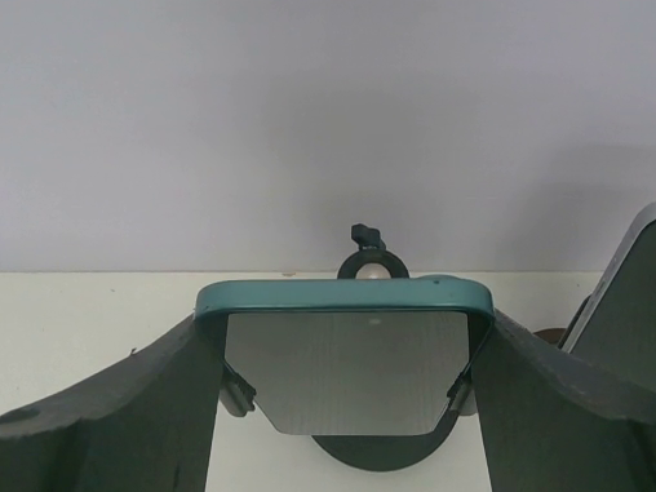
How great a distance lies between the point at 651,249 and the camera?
0.17 m

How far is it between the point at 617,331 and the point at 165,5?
0.22 metres

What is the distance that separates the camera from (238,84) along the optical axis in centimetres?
22.0

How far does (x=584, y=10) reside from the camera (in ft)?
0.58

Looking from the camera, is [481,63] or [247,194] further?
[247,194]

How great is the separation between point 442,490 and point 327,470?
0.07 meters

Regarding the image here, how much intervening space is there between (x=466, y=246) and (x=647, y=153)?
0.12m

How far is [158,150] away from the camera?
0.867 ft

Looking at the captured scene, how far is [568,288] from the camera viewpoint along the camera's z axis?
1.169 ft

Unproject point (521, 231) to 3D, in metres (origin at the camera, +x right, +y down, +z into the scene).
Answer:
(0.123, -0.009, 0.314)

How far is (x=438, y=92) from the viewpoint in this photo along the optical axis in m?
0.22

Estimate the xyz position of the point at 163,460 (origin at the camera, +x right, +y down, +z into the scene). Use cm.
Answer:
(-3.2, 4.2, 9.8)

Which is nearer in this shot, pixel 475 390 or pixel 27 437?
pixel 27 437

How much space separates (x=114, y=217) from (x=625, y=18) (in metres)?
0.29

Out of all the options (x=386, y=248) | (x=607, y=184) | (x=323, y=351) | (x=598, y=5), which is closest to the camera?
(x=323, y=351)

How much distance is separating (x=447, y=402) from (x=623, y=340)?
0.10 m

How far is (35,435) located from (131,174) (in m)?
0.24

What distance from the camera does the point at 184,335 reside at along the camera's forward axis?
0.12m

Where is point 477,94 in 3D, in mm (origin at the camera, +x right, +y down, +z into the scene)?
(64, -65, 215)

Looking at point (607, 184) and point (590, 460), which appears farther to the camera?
point (607, 184)

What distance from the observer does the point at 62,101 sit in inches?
9.30

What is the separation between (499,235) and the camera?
12.63 inches

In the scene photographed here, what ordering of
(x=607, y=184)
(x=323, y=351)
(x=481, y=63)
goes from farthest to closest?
(x=607, y=184), (x=481, y=63), (x=323, y=351)
